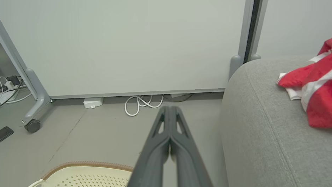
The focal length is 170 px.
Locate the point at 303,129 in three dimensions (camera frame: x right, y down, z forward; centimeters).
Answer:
(19.4, 5.1, 23.1)

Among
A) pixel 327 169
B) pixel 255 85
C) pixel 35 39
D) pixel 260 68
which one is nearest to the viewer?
pixel 327 169

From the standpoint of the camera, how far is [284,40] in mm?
655

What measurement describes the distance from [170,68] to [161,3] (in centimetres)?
25.9

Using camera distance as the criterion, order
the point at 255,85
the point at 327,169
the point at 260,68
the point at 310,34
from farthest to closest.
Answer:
the point at 310,34 > the point at 260,68 > the point at 255,85 > the point at 327,169

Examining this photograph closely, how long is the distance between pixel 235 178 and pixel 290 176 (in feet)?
0.50

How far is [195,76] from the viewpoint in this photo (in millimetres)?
780

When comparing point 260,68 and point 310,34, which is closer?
point 260,68

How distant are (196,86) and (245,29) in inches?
12.11

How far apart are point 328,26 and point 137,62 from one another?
29.53 inches

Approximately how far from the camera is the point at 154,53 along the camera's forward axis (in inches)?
28.73

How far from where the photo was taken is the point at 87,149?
688 mm

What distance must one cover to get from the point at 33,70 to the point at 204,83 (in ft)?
2.65

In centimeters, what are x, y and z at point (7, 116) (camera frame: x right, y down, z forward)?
(-87.2, 12.7, 93.0)

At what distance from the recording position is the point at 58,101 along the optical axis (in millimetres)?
1000

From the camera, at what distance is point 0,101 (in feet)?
3.48

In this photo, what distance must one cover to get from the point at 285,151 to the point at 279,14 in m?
0.58

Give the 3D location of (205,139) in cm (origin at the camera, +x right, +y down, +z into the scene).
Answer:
(15.4, 18.3, 66.7)

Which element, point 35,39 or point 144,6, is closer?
point 144,6

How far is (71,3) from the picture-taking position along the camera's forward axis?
25.21 inches

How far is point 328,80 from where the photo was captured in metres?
0.21

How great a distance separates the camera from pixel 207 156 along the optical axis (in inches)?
23.75

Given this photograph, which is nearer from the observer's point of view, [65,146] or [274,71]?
[274,71]
